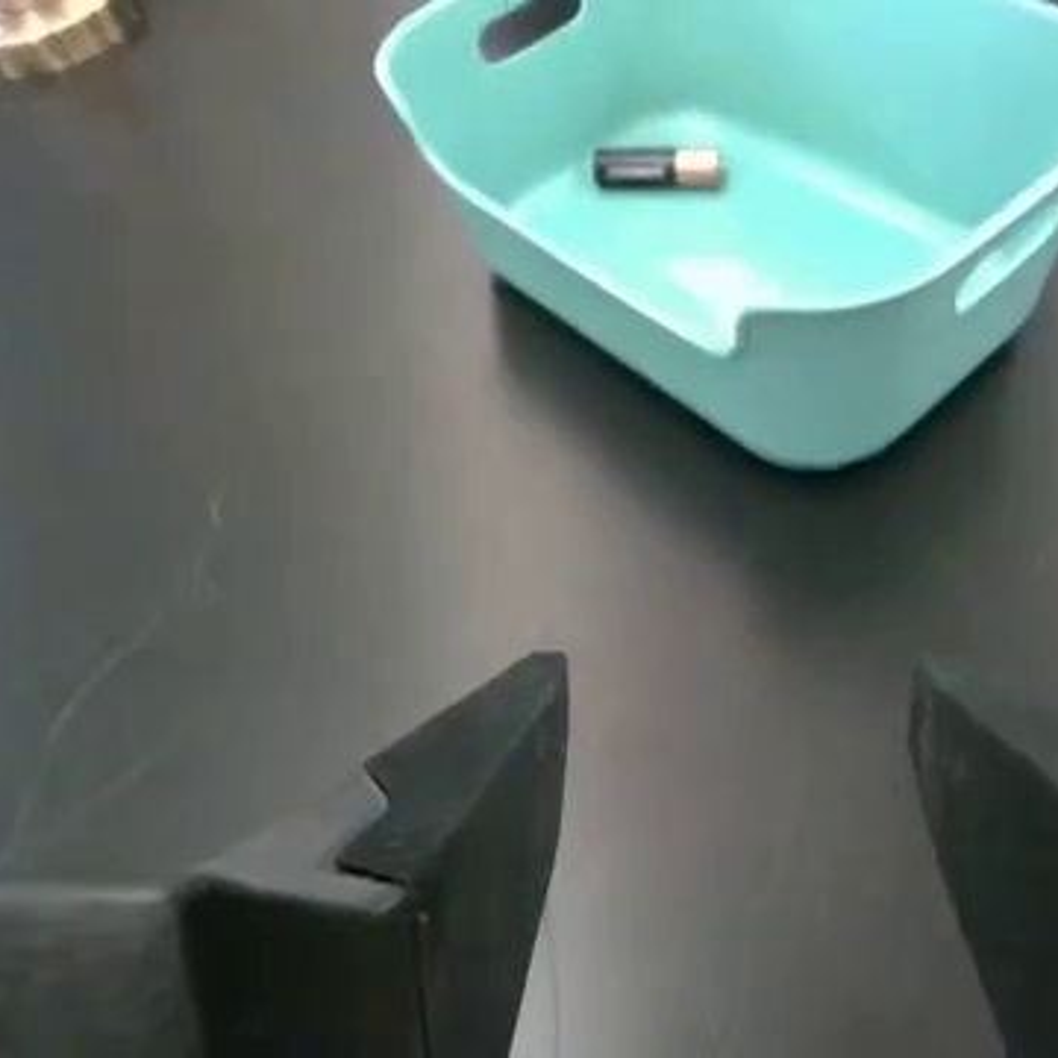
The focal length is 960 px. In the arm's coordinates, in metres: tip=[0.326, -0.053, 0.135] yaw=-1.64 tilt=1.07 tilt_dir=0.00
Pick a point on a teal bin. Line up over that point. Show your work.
Teal bin: at (783, 221)
Where the gripper would land: (786, 1022)
Offset right in the image ≈ 0.026 m
Offset up in the image ≈ 0.296 m
Image right, in the arm's axes = (cos(yaw), sin(yaw)) = (cos(-1.64), sin(-1.64)) = (-0.069, -0.998)
Image up, in the arm's axes = (-sin(yaw), cos(yaw)) = (0.998, -0.069)
Move = offset right * image right + offset up * image up = 0.026 * (-0.069, -0.998) + 0.296 * (0.998, -0.069) = (0.294, -0.046) m
Target = tip + move = (0.326, -0.053) + (0.294, -0.046) = (0.620, -0.099) m
Length of the move = sqrt(0.294^2 + (-0.046)^2) = 0.298 m
Lined up already (within 0.02 m)? 0.298 >= 0.02, so no
